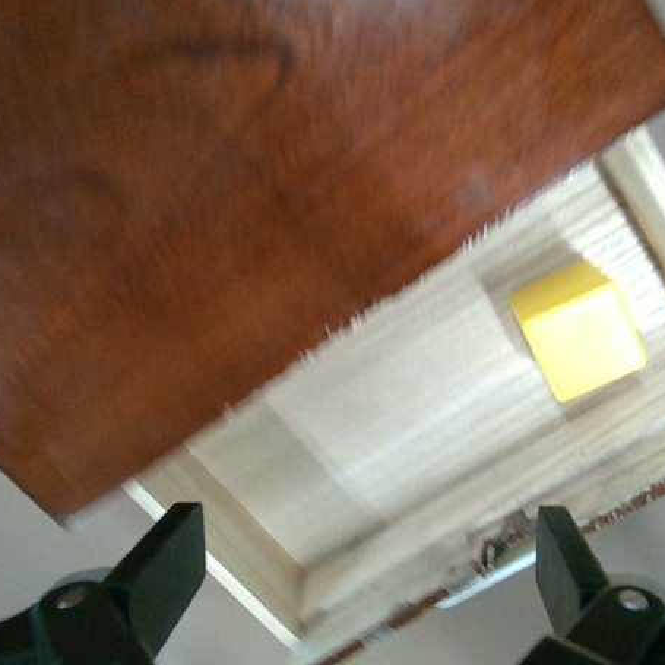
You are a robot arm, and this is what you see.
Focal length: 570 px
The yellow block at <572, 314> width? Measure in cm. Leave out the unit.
4.9

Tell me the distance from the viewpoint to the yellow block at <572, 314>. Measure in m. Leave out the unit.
0.277

